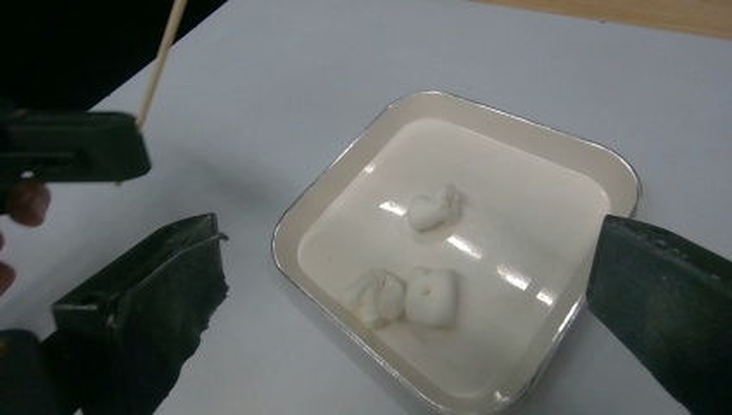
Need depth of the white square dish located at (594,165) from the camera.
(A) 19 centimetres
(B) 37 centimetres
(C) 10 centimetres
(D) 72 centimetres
A
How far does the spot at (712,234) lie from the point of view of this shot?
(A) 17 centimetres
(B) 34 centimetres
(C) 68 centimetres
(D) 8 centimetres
A
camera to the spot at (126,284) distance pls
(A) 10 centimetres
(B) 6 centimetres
B
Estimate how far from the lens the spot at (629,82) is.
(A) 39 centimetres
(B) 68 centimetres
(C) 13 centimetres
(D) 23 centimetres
D
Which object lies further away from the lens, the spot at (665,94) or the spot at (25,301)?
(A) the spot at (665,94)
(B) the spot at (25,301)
B
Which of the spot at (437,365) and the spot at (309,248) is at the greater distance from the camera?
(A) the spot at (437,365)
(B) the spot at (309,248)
B
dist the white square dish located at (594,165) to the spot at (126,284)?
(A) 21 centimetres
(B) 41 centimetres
A
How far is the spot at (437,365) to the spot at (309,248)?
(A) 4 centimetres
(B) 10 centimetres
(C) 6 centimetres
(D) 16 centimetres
B
